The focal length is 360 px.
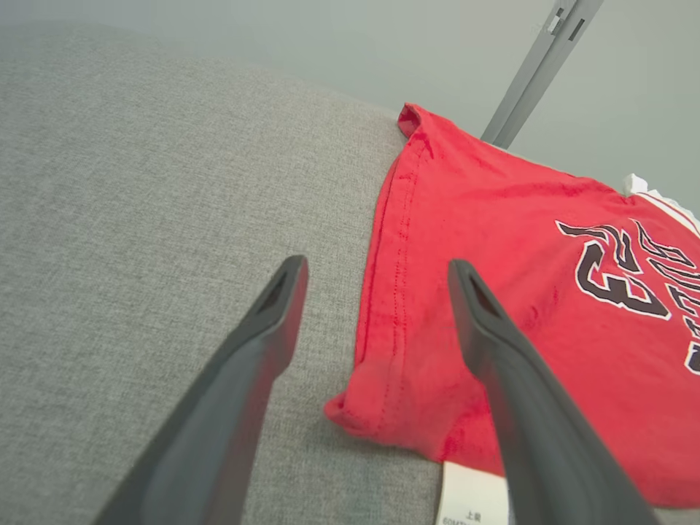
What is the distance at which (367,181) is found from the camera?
230mm

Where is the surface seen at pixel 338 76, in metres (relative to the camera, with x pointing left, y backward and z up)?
(0.019, -0.587, 0.309)

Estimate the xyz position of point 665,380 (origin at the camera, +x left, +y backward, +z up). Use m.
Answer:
(-0.167, -0.179, -0.063)

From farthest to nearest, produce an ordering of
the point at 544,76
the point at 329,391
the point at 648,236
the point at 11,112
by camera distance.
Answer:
the point at 544,76 > the point at 648,236 > the point at 11,112 > the point at 329,391

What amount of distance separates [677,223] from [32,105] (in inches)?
20.11

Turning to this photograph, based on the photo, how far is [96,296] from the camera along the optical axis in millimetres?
135

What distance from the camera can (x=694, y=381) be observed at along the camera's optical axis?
185 millimetres

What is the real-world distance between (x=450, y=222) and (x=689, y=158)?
76.9 cm

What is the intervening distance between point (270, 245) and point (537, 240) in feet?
0.562

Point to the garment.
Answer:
(555, 292)

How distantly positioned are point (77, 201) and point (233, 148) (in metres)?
0.086

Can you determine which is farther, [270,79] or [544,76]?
[544,76]

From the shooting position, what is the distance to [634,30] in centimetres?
51.4

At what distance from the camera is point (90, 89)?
0.220 meters

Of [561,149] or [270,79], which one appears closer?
[270,79]

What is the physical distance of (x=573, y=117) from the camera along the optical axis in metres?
0.616

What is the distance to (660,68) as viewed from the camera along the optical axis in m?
0.548

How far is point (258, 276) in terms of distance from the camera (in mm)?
160
